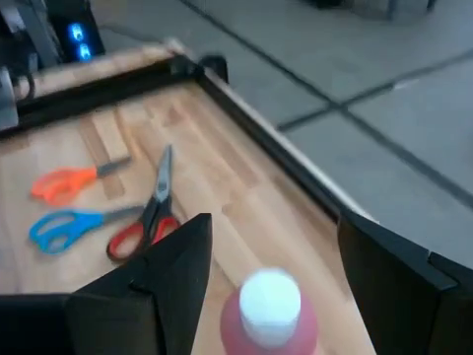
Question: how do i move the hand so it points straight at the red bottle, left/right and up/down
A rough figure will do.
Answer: Aiming the tool tip at the red bottle without moving forward requires 0.00 metres to the left and 0.05 metres down.

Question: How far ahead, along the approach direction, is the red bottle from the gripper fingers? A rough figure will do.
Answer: The approach depth from the fingertips to the red bottle is about 0.01 metres.

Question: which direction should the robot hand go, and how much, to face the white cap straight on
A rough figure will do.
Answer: Centering the claw on the white cap means moving it 0.00 metres to the left and 0.04 metres down.

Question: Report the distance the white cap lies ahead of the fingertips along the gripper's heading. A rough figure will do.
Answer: Counting only the direction the gripper points, the white cap is ahead of the jaw tips by 0.02 metres.

